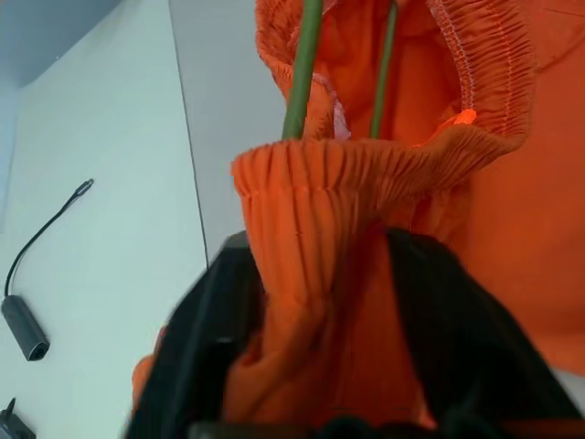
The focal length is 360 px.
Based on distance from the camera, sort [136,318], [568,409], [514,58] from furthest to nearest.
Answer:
1. [136,318]
2. [514,58]
3. [568,409]

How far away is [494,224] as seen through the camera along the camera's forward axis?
211mm

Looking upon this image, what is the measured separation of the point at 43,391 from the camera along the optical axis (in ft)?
1.25

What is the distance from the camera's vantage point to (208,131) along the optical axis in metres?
0.38

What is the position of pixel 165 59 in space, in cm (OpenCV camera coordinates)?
(-16.3, -21.2, 46.3)

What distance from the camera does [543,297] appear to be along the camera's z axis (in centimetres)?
19.1

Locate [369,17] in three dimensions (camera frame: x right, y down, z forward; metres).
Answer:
(0.030, -0.078, 0.136)

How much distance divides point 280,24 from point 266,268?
9.5cm

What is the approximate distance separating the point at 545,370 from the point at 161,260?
0.34 meters

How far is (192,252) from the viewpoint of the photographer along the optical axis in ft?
1.10

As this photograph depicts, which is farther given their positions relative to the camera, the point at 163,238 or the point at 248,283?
the point at 163,238

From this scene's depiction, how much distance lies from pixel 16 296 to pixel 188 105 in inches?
12.90

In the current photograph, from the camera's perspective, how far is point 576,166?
0.20 m

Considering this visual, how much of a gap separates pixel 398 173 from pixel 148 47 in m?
0.53

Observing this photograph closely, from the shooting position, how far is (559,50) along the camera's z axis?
0.22 meters

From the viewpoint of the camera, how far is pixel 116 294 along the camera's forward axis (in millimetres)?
370

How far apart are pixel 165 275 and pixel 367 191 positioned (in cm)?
30.7

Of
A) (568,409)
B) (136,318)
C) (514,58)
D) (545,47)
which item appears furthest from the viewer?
(136,318)

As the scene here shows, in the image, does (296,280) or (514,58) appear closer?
(296,280)

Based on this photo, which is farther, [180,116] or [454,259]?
[180,116]

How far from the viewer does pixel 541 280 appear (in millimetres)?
194

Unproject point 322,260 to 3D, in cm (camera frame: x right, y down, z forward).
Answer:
(0.5, 0.7, 6.3)

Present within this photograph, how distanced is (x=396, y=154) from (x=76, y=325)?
0.42 meters
